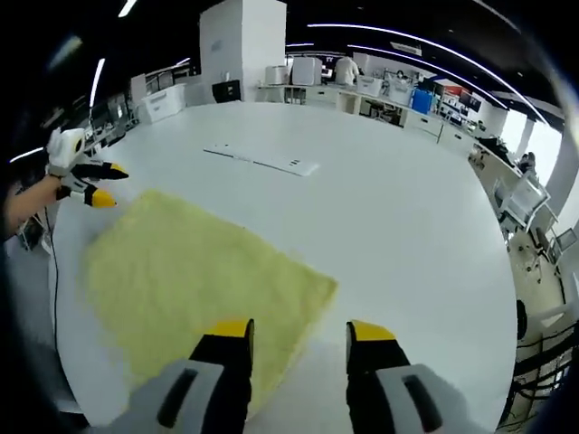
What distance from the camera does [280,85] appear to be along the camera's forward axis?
1.848 metres

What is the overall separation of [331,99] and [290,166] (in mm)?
1989

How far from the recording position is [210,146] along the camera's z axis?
42.2 cm

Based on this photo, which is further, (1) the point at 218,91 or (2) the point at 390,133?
(1) the point at 218,91

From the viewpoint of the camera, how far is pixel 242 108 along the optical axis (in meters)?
0.760

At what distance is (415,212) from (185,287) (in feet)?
1.095

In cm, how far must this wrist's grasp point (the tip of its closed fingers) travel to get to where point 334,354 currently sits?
5.5

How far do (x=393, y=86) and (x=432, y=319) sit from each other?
2.230m

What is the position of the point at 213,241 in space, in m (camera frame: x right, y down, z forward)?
(-0.101, 0.012, 0.212)

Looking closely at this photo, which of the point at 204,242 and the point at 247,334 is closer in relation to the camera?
the point at 247,334

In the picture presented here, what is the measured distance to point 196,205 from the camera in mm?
263

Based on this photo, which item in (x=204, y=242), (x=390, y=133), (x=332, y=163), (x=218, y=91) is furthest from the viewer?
(x=218, y=91)

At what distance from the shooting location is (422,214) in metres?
0.262

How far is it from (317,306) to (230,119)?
730 millimetres

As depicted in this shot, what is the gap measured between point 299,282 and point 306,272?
0.045ft

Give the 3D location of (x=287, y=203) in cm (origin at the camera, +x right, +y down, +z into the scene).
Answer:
(-1.4, -4.0, 26.6)

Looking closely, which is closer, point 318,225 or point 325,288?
point 325,288

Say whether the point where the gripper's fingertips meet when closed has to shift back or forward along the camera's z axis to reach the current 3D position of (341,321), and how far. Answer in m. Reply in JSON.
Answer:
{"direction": "forward", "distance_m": 0.031}

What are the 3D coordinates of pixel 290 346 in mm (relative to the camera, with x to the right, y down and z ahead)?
(-6, 95, 138)

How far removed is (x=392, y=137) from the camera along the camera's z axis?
0.513 m

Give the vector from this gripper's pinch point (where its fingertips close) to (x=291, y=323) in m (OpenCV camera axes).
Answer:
(-0.016, 0.024, 0.025)

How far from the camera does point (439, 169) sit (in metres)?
0.393

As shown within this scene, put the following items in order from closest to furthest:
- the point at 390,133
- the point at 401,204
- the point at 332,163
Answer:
the point at 401,204 → the point at 332,163 → the point at 390,133

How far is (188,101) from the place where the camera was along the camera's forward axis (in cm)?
219.7

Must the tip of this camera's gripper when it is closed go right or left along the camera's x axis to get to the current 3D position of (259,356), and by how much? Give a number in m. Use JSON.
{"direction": "left", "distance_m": 0.043}

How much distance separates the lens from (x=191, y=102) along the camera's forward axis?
2248 millimetres

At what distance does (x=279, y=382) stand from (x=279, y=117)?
718 mm
